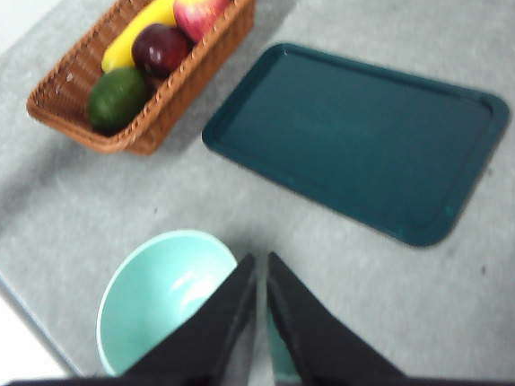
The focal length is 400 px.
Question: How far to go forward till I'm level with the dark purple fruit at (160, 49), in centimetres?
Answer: ~37.8 cm

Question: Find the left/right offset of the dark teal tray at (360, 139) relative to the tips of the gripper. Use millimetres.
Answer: right 96 mm

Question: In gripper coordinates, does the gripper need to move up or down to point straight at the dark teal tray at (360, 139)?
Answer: down

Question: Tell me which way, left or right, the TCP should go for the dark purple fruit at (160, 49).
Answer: left

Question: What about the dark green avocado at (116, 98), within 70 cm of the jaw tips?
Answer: yes

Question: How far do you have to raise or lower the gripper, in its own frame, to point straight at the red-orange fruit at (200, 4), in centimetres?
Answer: up 8.0 cm

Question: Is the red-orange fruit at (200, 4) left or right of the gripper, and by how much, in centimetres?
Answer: left 6.8 cm

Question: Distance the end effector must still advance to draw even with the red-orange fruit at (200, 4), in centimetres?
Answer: ~40.3 cm

